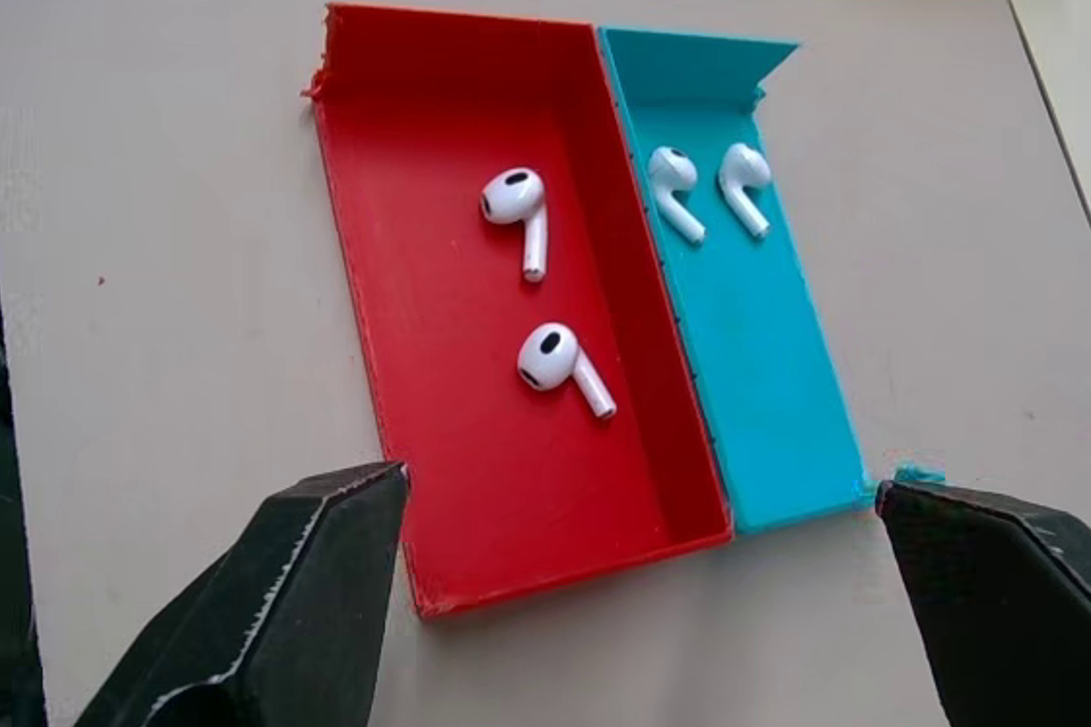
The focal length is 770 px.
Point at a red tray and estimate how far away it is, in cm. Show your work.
Pixel: (535, 496)
Edges: (357, 316), (654, 254)
Span in the image = √((654 − 357)² + (316 − 254)²) = 303 px
True span ≈ 7.8 cm
Distance = focal length × true span ÷ span in the image = 770 × 7.8 ÷ 303 = 19.8 cm
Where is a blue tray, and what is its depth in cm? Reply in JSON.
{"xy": [687, 88], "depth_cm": 24.4}
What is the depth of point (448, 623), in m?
0.183
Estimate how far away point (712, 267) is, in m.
0.240
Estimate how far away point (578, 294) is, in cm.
21.8
